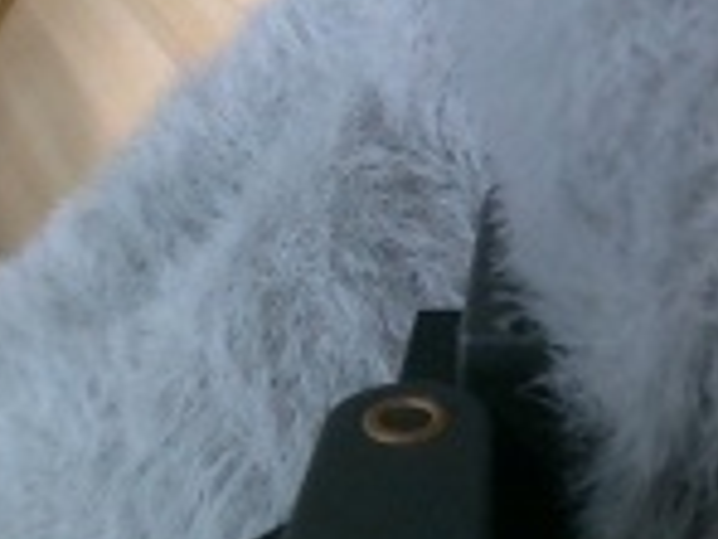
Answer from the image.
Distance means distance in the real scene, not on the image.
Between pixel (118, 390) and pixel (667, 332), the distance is 4.7 inches.
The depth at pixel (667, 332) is 2.8 inches.
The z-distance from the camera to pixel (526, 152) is 3.2 inches.
